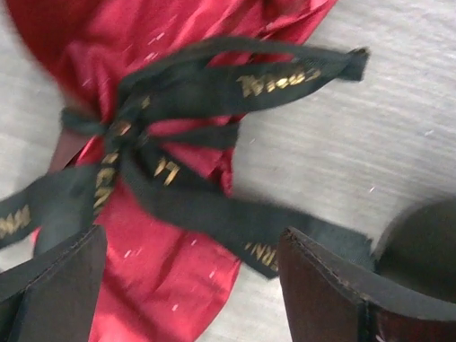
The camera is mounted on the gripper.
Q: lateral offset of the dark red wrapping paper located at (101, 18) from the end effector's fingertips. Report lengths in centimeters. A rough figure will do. It's 4 cm left.
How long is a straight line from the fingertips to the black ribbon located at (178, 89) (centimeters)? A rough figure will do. About 7 cm from the black ribbon located at (178, 89).
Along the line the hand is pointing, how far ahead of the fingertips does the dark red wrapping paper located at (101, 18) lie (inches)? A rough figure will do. 3 in more.
